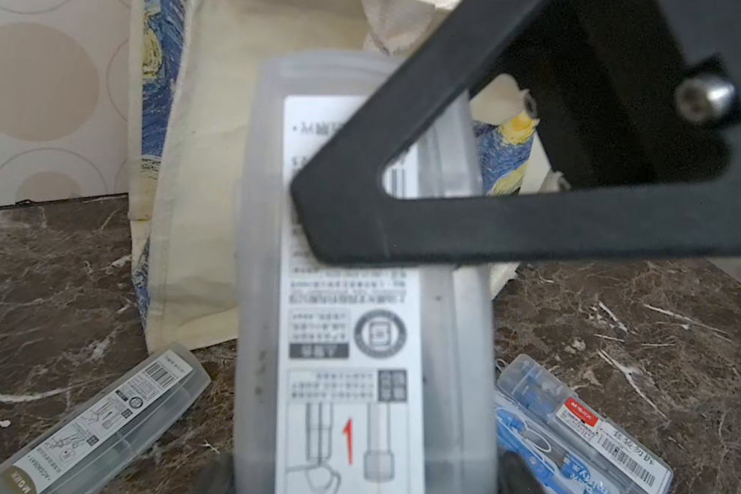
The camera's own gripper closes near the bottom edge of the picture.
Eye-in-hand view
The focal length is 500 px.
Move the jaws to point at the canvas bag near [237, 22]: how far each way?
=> Left 5 centimeters; up 5 centimeters.
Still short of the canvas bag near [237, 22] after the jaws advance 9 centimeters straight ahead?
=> Yes.
